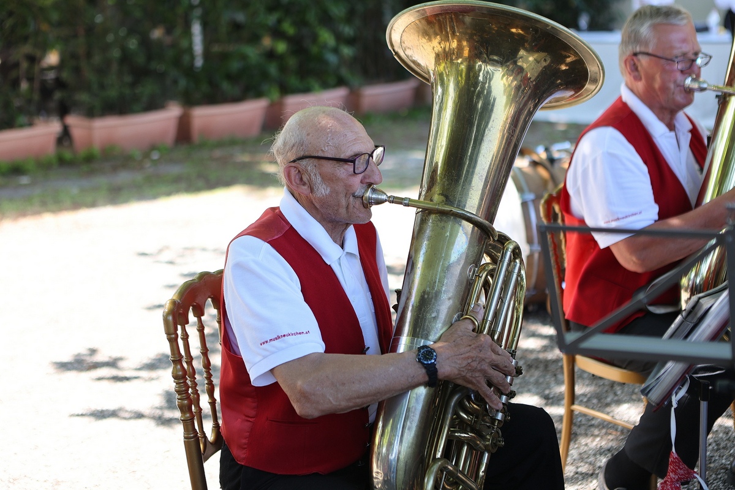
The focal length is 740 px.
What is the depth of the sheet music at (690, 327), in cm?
172.7
